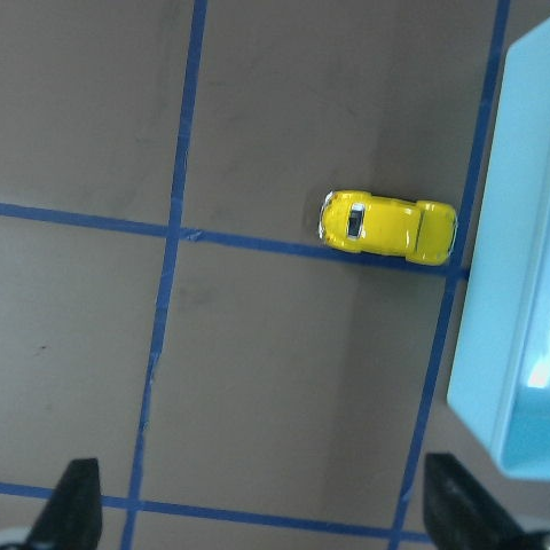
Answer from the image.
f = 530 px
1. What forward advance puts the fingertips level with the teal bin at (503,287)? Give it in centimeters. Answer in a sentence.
Projected onto the approach axis, the distance from the fingertips to the teal bin at (503,287) comes to 23.3 cm.
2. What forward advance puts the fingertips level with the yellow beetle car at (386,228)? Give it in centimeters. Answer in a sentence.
Projected onto the approach axis, the distance from the fingertips to the yellow beetle car at (386,228) comes to 25.7 cm.
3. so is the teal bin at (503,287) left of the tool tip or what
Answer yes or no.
No
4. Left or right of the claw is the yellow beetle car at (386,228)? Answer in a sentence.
The lateral correction needed for the yellow beetle car at (386,228) is to the right.
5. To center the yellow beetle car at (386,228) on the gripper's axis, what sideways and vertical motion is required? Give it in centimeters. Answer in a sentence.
The alignment correction needed for the yellow beetle car at (386,228) in the gripper frame is 11.6 cm right and 6.5 cm up.
